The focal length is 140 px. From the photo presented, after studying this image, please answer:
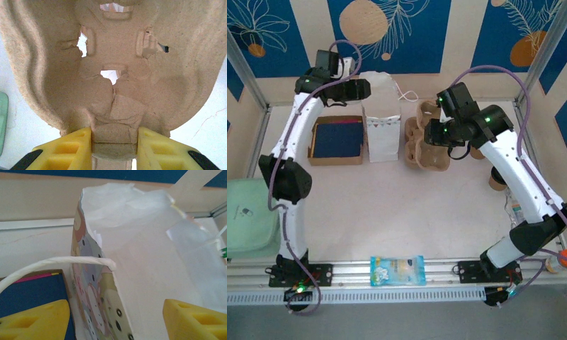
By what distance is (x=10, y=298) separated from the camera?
269mm

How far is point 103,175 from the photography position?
299mm

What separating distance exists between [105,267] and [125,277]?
29.8 cm

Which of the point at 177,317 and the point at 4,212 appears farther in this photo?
the point at 4,212

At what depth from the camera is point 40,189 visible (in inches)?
11.35

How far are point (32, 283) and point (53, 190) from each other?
0.665 feet

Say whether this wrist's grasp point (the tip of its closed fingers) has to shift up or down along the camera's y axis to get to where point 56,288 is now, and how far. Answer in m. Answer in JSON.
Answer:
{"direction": "down", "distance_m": 0.039}

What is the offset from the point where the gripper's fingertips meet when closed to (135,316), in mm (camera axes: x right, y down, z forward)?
(54, 127, 273)

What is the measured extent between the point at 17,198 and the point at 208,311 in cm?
36.9

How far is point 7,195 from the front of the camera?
281mm

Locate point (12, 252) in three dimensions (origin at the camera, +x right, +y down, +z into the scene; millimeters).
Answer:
(-231, -5, 314)

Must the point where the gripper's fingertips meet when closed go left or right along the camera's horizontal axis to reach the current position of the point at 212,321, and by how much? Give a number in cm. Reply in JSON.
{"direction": "right", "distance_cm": 4.7}

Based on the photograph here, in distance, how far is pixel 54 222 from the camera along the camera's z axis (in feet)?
1.24

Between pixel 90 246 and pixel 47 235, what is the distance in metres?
0.28

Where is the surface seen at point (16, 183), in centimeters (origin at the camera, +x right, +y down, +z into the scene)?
(-18.3, -13.4, 26.0)

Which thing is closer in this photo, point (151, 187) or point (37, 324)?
point (37, 324)

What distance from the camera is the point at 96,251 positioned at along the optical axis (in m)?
0.11

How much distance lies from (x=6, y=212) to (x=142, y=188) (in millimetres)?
344

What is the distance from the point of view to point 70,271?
33.7 cm

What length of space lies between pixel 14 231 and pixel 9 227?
20 mm

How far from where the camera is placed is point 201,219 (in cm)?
61.1

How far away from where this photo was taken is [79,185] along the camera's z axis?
0.31m

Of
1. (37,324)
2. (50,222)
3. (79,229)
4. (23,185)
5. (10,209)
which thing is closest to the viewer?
(37,324)

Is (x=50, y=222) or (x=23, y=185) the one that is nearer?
(x=23, y=185)

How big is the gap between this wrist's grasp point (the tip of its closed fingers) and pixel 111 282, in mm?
16

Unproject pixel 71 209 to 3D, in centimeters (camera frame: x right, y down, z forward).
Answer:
(-11.6, -12.4, 38.3)

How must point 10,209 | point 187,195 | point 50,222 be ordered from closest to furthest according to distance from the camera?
point 10,209
point 50,222
point 187,195
